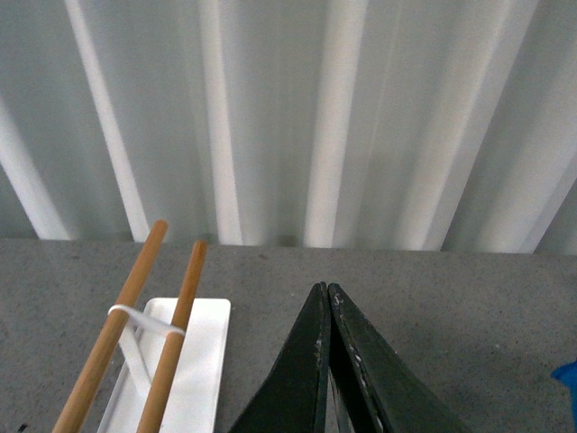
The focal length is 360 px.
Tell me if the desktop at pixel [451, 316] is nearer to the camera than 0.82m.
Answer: Yes
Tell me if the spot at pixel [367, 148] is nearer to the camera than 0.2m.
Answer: No
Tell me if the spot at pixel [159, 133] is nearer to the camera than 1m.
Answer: Yes
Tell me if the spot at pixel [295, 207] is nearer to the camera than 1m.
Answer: Yes
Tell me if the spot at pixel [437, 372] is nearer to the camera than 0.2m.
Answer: No
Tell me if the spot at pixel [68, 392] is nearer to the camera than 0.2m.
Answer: No
